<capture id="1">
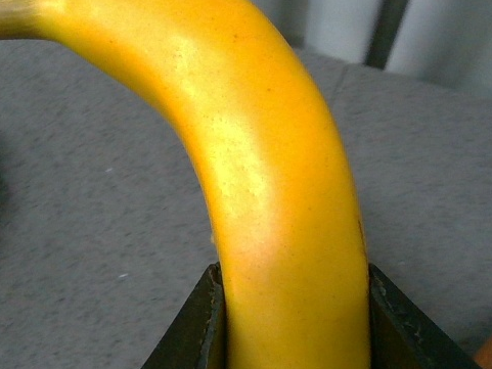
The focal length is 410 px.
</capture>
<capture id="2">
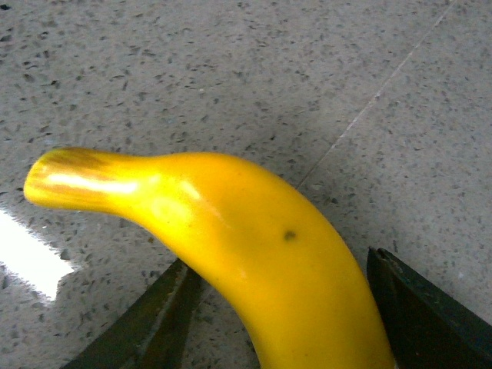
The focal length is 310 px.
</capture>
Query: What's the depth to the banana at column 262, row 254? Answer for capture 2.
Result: From where the picture was taken, the banana at column 262, row 254 is about 7.5 cm away.
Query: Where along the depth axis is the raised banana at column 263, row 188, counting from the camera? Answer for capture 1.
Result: Seen from the camera, the raised banana at column 263, row 188 lies at a depth of 8.0 cm.
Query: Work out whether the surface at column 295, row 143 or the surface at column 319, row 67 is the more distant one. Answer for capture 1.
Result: Depth comparison of the surface at column 295, row 143 and the surface at column 319, row 67: the farther is the surface at column 319, row 67.
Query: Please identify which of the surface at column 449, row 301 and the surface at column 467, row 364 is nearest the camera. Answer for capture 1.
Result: In the comparison between the surface at column 449, row 301 and the surface at column 467, row 364, the closer to the camera is the surface at column 467, row 364.
